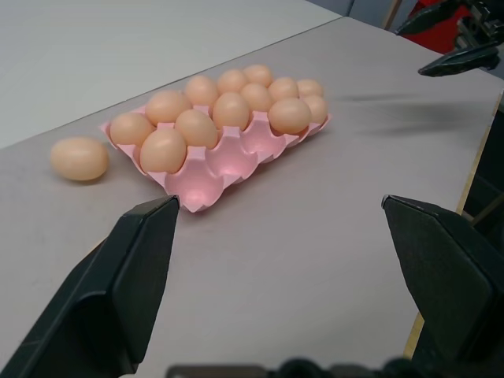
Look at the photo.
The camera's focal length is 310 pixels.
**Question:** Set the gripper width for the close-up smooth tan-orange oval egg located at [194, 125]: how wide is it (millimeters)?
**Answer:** 42 millimeters

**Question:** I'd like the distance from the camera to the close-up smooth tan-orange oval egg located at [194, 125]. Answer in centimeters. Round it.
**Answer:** 28 centimeters

